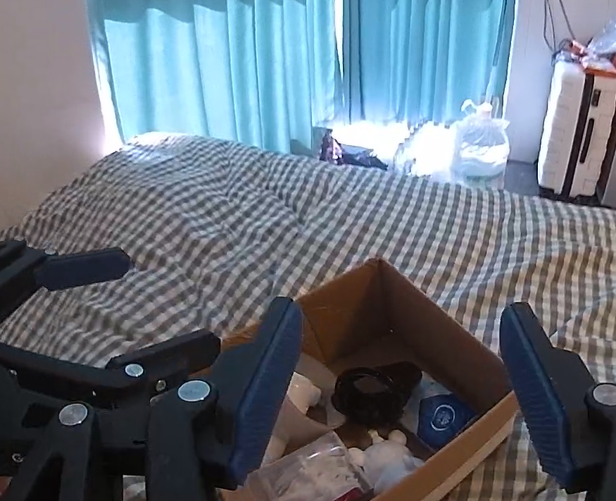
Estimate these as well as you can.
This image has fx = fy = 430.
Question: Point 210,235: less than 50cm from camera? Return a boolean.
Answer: false

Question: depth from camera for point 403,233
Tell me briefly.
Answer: Somewhere near 58.7cm.

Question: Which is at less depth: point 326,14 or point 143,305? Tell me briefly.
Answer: That's point 143,305.

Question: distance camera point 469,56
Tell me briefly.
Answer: Close to 200.6cm.

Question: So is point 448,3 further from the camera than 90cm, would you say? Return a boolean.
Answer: true

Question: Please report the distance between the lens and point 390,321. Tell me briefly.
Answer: About 44.7cm.

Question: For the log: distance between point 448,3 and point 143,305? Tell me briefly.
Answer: About 210.8cm.

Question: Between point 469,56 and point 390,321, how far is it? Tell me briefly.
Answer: Roughly 204.2cm in a straight line.

